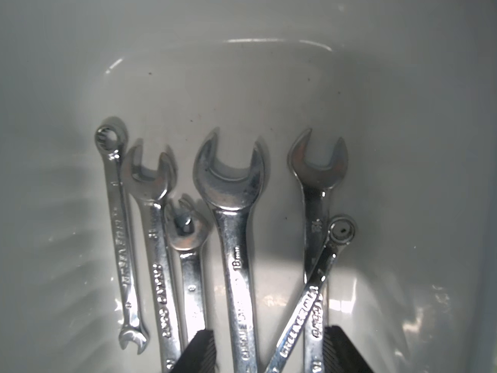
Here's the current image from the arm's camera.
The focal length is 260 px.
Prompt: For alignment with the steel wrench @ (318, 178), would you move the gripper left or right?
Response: Easy: right.

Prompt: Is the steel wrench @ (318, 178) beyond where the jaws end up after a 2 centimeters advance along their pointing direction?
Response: yes

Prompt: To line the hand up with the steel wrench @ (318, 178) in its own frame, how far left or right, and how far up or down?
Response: It's 2.6 centimeters right and 3.7 centimeters up in the gripper's frame.

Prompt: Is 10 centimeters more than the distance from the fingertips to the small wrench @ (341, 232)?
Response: yes

